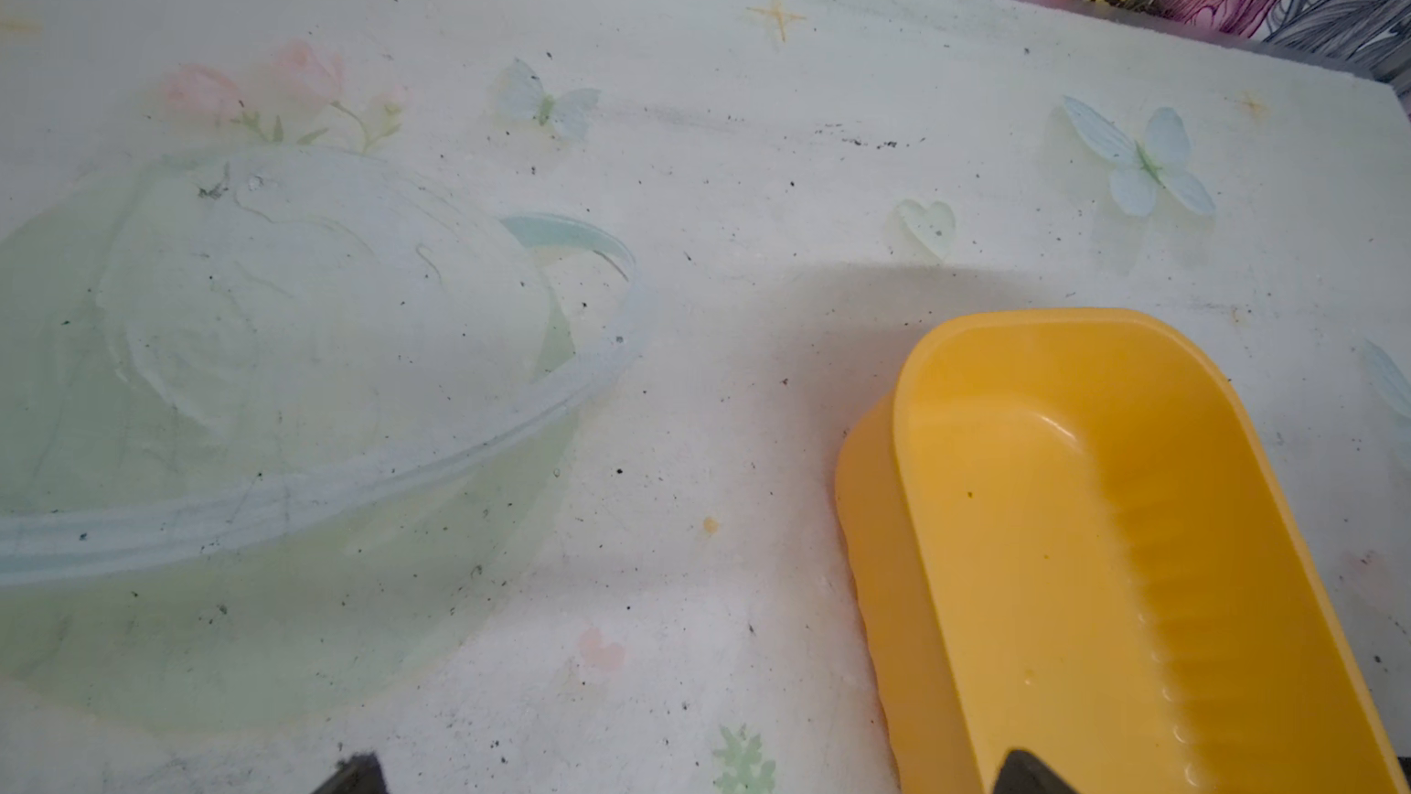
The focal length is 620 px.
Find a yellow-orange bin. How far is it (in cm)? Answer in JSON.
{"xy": [1097, 612], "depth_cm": 28.1}
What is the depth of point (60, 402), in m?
0.194
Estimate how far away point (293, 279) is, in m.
0.225
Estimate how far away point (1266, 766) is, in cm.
24.9
